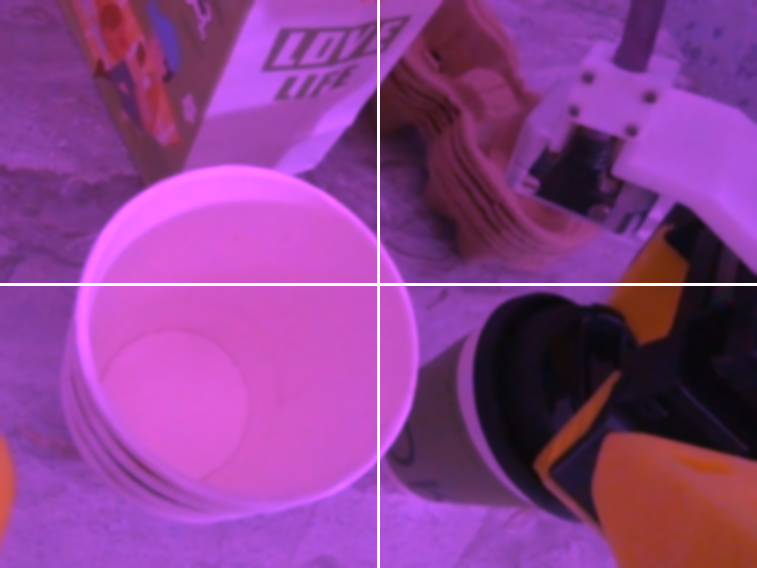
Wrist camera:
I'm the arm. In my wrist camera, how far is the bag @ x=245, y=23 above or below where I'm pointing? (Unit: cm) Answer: 5.4 up
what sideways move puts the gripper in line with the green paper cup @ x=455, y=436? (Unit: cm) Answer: 6.7 to the right
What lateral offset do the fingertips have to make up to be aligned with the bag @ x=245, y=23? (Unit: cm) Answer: 2.1 to the left
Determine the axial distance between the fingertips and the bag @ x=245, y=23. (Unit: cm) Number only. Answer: 15.7
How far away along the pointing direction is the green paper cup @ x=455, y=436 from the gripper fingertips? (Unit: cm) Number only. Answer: 12.4
